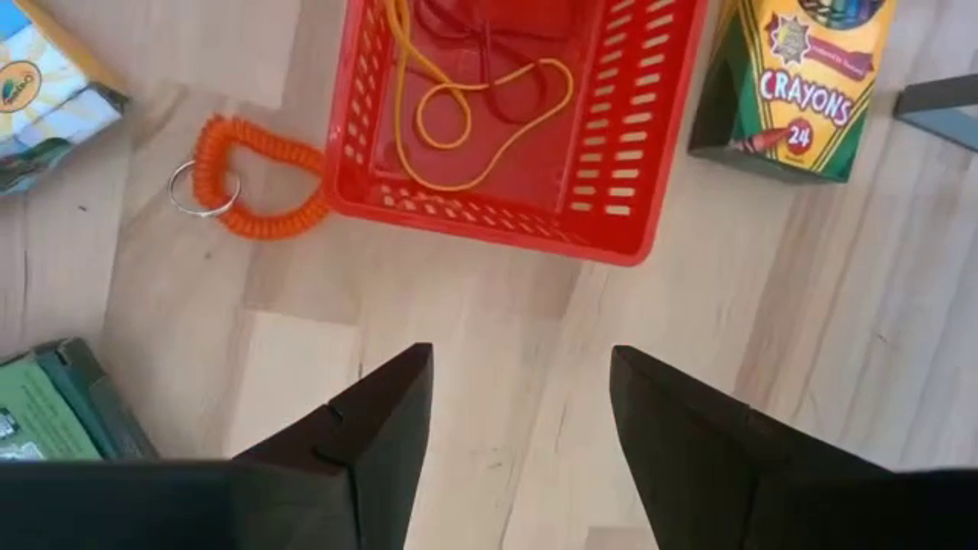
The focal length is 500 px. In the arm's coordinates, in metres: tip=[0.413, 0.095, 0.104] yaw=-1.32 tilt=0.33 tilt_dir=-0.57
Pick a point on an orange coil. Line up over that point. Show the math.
Orange coil: pixel (225, 132)
Going straight down, the gripper lands at: (444, 285)
Offset right in the picture ≈ -0.082 m
Offset up in the picture ≈ 0.061 m
Picture right, in the arm's axes = (cos(yaw), sin(yaw)) = (cos(-1.32), sin(-1.32)) = (0.248, -0.969)
Picture up, in the arm's axes = (-sin(yaw), cos(yaw)) = (0.969, 0.248)
Move = offset right × picture right + offset up × picture up = -0.082 × (0.248, -0.969) + 0.061 × (0.969, 0.248) = (0.039, 0.095) m
Target = tip + move = (0.413, 0.095) + (0.039, 0.095) = (0.452, 0.190) m
Length of the move = √(0.039² + 0.095²) = 0.103 m
Already lined up (within 0.02 m)? 0.103 ≥ 0.02, so no
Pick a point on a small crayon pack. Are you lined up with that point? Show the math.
Small crayon pack: pixel (783, 113)
Going straight down, the gripper lands at: (444, 285)
Offset right in the picture ≈ 0.148 m
Offset up in the picture ≈ 0.076 m
Picture right, in the arm's axes = (cos(yaw), sin(yaw)) = (cos(-1.32), sin(-1.32)) = (0.248, -0.969)
Picture up, in the arm's axes = (-sin(yaw), cos(yaw)) = (0.969, 0.248)
Move = offset right × picture right + offset up × picture up = 0.148 × (0.248, -0.969) + 0.076 × (0.969, 0.248) = (0.110, -0.125) m
Target = tip + move = (0.413, 0.095) + (0.110, -0.125) = (0.523, -0.030) m
Length of the move = √(0.110² + (-0.125)²) = 0.167 m
Lined up (within 0.02 m)? 0.167 ≥ 0.02, so no
